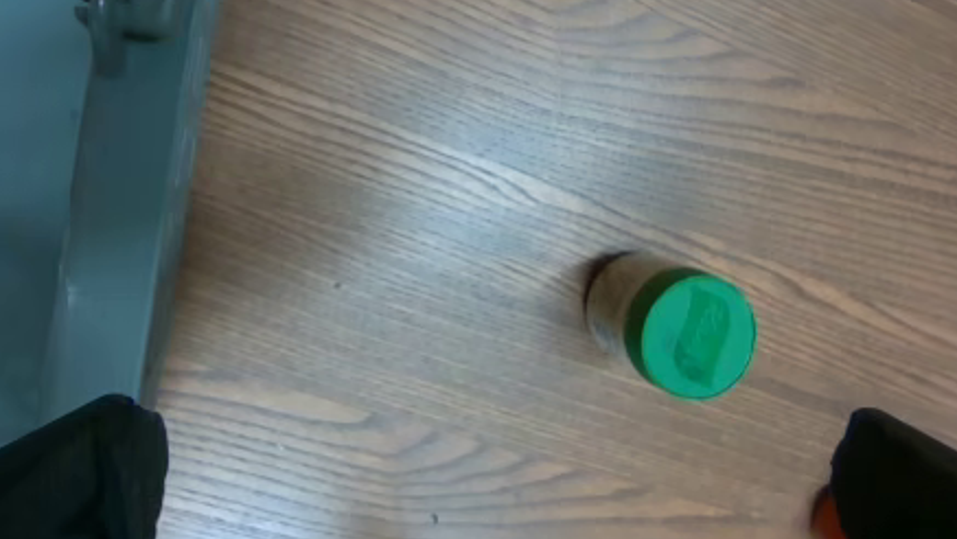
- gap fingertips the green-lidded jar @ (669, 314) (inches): 11.1
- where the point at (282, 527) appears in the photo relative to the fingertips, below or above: below
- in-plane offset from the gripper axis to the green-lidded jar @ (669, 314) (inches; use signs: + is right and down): 3.5, 5.7
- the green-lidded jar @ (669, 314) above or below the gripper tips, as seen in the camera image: above
